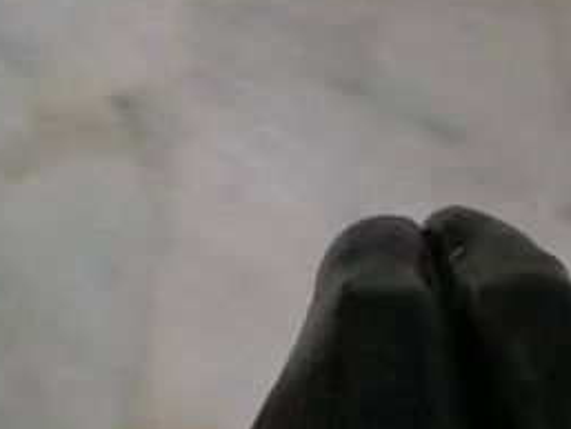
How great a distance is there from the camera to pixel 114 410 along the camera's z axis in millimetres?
712

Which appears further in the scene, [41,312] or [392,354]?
[41,312]

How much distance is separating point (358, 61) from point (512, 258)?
75.2 centimetres

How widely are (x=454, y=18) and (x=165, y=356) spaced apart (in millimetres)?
401

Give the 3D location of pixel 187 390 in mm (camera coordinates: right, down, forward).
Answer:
(-77, 137, 712)

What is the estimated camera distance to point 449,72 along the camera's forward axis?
81.9cm

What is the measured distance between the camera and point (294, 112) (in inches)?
31.33

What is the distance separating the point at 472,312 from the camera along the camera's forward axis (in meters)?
0.07

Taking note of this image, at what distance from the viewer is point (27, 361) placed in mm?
730

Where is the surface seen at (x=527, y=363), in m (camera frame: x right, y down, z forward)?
(0.017, 0.011, 0.066)

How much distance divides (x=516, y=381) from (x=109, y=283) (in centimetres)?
69.8

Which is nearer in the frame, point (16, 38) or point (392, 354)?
point (392, 354)

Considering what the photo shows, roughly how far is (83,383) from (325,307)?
2.231 feet

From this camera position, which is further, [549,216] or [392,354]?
[549,216]

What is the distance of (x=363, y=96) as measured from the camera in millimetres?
806

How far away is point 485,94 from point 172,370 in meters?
0.37

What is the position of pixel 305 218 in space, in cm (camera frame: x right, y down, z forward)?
(1.6, 0.3, 75.8)

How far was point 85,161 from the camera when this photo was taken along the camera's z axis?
785 mm

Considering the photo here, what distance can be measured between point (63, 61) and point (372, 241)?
30.77 inches

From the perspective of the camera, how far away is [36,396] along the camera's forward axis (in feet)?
2.36

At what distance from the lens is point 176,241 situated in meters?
0.75
